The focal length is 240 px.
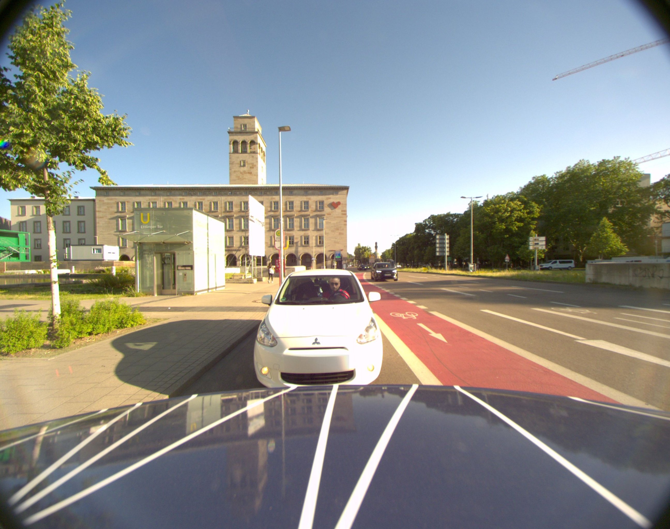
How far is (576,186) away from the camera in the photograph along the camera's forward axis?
2134 inches

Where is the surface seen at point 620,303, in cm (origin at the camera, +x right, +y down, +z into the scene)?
(993, 128, 822)

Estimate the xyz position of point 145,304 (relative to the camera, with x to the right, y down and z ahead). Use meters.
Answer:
(-7.70, 1.52, 9.48)

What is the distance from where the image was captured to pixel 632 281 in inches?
416

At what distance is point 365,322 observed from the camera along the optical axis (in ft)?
10.3

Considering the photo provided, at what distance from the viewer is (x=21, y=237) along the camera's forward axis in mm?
47349

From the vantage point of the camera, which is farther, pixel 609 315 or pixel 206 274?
pixel 206 274

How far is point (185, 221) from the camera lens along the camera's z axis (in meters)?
11.3

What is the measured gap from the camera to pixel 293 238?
61693 mm

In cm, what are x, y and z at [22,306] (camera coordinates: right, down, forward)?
(-1185, 149, 887)

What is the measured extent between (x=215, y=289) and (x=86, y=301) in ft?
16.8

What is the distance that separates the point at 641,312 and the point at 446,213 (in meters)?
73.3

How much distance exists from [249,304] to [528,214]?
7054 centimetres

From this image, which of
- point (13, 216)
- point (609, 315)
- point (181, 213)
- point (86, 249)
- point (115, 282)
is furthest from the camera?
point (13, 216)

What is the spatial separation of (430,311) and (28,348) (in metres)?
9.32

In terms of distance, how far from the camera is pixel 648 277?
1005 cm

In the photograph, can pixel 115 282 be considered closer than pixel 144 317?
No

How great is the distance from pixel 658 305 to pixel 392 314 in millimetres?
8808

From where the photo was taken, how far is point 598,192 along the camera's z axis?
178 ft

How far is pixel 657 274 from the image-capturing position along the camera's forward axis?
9.80 meters

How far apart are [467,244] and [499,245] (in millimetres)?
6239

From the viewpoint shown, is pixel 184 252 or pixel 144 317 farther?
pixel 184 252

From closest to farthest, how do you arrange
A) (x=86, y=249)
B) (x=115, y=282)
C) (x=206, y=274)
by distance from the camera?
1. (x=206, y=274)
2. (x=115, y=282)
3. (x=86, y=249)
